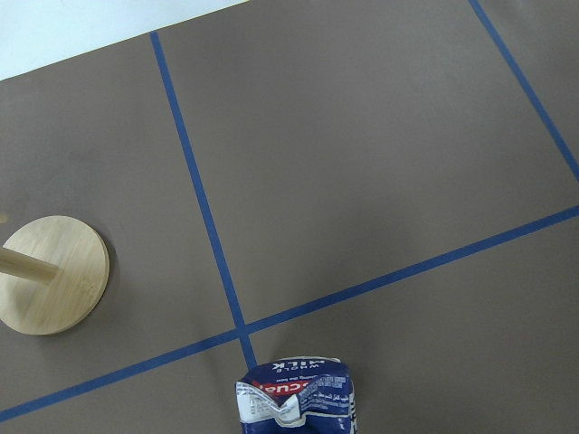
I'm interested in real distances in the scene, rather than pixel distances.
[request] How much is the distance from the spot at (66, 355) to the spot at (172, 337)? Roughly is fine.
[reply] 4 inches.
[request] Which is the more distant of the spot at (514, 105) and the spot at (370, 350)?
Options: the spot at (370, 350) | the spot at (514, 105)
[reply] the spot at (514, 105)
[request] i need the depth for the spot at (66, 355)
Options: 17 inches | 10 inches
[reply] 17 inches
[request] Give me the depth of the spot at (61, 156).
Options: 72 inches | 20 inches | 30 inches | 47 inches
[reply] 20 inches
[request] How far away does the spot at (60, 250) sit from the point where this was shot?
Options: 33 inches | 18 inches
[reply] 18 inches
[request] Not the pixel distance, the real one: how far is the spot at (25, 193) from the spot at (514, 105)?
Options: 23 inches | 11 inches
[reply] 23 inches
[request] I'm wondering how far the spot at (370, 350) is from the spot at (60, 250).
Options: 29 inches | 13 inches
[reply] 13 inches
